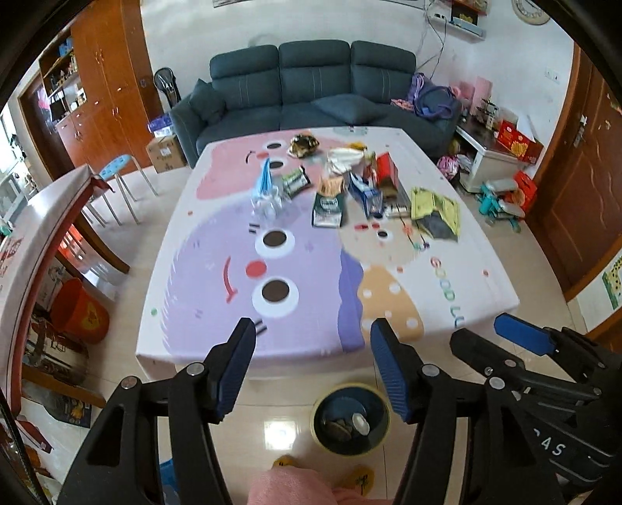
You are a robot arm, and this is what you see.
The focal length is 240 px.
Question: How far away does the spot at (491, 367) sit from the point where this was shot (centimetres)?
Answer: 8.8 cm

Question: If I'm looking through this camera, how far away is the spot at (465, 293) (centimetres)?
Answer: 32.4 cm

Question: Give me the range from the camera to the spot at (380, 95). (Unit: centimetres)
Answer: 156.4 cm

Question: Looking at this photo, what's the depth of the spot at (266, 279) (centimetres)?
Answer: 35.4 cm

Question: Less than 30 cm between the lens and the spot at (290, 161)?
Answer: No

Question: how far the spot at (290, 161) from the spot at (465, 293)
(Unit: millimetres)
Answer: 480 mm

